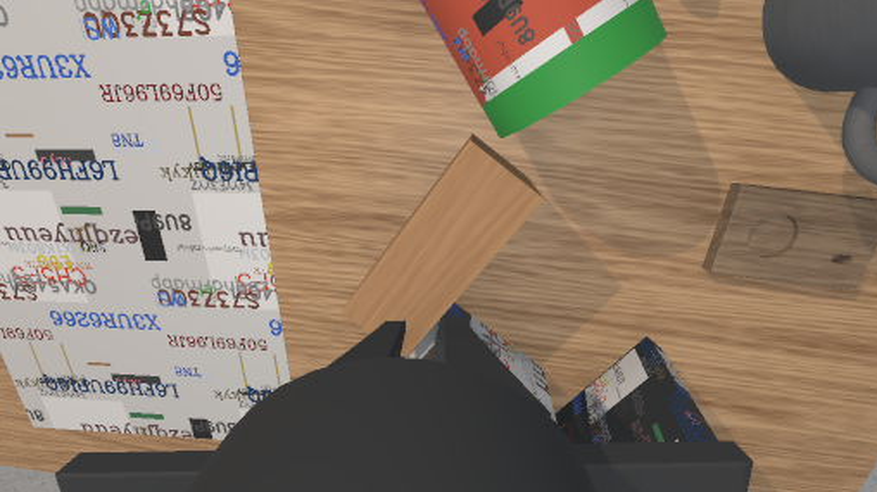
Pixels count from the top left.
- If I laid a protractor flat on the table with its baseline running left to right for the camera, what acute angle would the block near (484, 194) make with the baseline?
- about 53 deg
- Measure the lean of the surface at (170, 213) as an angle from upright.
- about 90 deg
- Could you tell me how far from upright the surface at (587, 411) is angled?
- about 13 deg
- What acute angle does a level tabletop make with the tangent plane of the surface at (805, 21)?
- about 90 deg
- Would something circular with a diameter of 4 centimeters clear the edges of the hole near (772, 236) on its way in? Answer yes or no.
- no
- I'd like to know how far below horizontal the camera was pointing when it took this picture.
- about 70 deg
